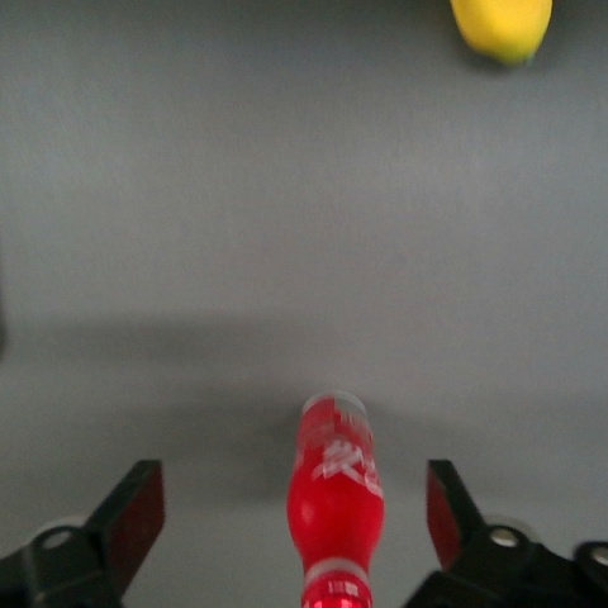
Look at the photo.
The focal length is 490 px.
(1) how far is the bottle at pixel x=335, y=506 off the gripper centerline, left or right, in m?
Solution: 0.016 meters to the right
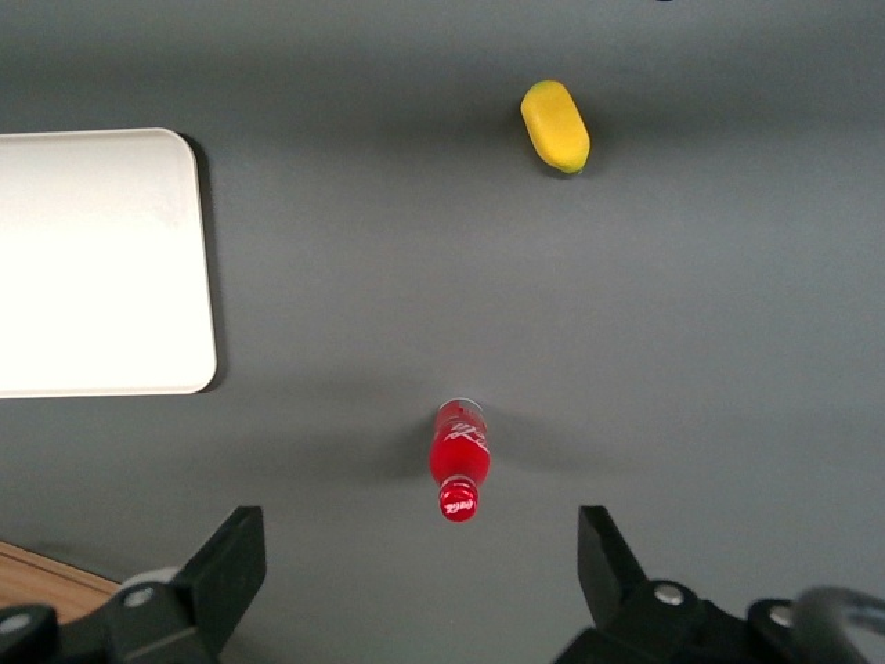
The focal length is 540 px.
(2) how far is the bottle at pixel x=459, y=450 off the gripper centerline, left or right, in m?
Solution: 0.017 meters to the right
